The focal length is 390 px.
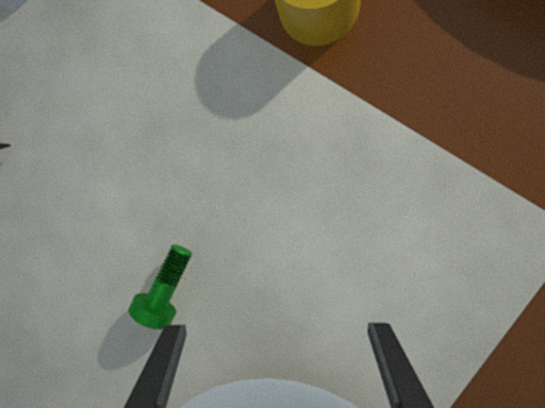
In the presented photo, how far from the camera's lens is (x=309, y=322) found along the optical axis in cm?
19.3

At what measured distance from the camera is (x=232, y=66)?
0.668ft

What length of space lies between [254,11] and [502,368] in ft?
0.705

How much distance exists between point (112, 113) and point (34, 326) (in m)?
0.129

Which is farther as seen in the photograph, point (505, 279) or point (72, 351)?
point (72, 351)

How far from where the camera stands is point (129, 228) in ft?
0.693

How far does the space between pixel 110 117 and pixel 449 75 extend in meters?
0.179

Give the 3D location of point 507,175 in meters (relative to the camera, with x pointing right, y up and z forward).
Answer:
(0.110, 0.013, 0.181)

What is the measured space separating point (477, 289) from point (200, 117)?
161mm

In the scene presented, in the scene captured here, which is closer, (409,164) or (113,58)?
(409,164)

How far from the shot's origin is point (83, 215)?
216mm

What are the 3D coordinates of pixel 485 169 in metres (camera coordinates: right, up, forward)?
(0.101, 0.016, 0.183)

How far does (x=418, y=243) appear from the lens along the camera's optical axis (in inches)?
7.27

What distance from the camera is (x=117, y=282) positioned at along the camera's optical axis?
212mm

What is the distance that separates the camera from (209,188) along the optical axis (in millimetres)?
204

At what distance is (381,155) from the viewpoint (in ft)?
0.620
